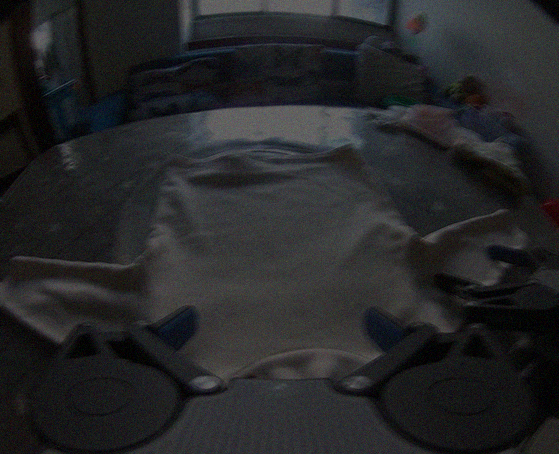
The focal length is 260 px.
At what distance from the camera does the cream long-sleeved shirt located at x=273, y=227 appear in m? 0.270
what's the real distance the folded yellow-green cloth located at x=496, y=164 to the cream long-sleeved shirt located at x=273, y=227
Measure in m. 0.467
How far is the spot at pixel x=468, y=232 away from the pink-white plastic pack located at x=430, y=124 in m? 0.313
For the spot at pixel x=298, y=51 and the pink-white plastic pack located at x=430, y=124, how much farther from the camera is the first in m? 0.958
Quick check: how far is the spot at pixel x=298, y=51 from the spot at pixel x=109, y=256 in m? 1.799
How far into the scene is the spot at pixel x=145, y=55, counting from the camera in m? 1.333
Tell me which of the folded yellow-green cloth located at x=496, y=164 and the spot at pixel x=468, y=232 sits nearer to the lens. spot at pixel x=468, y=232
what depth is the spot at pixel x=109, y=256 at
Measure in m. 0.237
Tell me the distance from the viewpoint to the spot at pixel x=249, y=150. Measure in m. 0.386
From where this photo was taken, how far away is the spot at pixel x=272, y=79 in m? 1.481
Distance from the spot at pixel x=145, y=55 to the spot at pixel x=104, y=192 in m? 1.840
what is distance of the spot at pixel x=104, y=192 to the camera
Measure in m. 0.314
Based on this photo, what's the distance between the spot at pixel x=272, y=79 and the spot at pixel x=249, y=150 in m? 1.464
